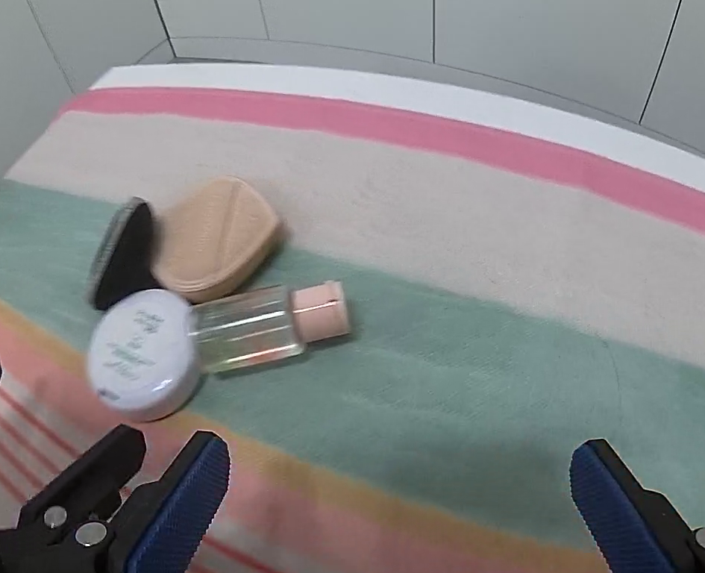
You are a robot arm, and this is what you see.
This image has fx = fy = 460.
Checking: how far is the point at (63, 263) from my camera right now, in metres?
0.228 metres

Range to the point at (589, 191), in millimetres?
207 millimetres

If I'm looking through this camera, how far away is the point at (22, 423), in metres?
0.177 metres

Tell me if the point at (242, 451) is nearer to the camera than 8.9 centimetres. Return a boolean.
false

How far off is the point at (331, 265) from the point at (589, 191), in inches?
5.3 inches

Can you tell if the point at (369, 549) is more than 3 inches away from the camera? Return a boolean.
true

